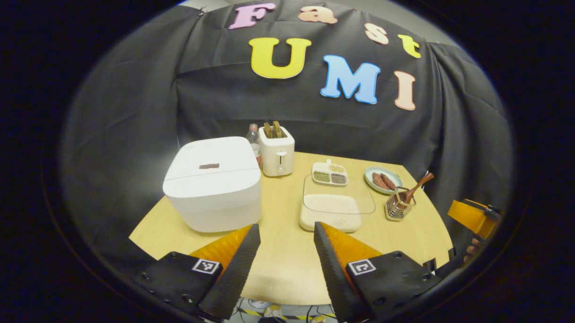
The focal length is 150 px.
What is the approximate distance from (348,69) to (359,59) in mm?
112

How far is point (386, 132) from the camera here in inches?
32.75

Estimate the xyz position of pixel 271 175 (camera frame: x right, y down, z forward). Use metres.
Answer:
(-0.069, 0.072, 0.657)

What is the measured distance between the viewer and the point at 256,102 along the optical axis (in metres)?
0.827

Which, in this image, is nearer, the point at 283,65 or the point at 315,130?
the point at 283,65

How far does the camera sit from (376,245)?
0.347 m

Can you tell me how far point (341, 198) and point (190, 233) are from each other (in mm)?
552

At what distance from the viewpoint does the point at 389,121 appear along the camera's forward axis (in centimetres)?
78.7

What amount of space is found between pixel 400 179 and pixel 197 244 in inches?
35.97

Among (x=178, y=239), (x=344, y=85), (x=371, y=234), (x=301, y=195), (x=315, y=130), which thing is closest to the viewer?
(x=178, y=239)

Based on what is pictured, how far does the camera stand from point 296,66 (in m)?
0.694

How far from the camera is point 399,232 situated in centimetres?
37.5

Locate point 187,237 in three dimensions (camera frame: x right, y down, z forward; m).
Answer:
(-0.311, 0.266, 0.337)

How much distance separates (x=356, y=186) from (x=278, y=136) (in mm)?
431

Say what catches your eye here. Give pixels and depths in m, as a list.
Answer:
- white toaster [277,154]: 0.595 m
- small bottle [253,138]: 0.627 m
- pale green plate [382,180]: 0.621 m
- pale wooden worktop [287,268]: 0.298 m

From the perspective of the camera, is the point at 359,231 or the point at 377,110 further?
the point at 377,110

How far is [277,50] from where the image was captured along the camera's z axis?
2.135 feet

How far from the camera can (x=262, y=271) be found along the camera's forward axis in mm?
285
